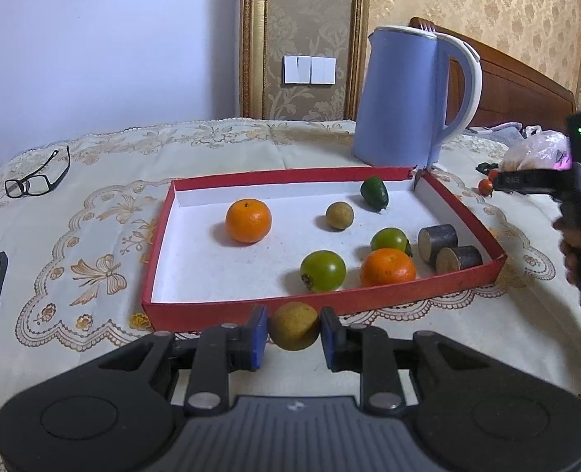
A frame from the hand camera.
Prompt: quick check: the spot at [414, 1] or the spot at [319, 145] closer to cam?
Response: the spot at [319, 145]

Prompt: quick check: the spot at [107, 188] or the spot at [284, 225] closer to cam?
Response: the spot at [284, 225]

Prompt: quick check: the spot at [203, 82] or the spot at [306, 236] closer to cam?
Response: the spot at [306, 236]

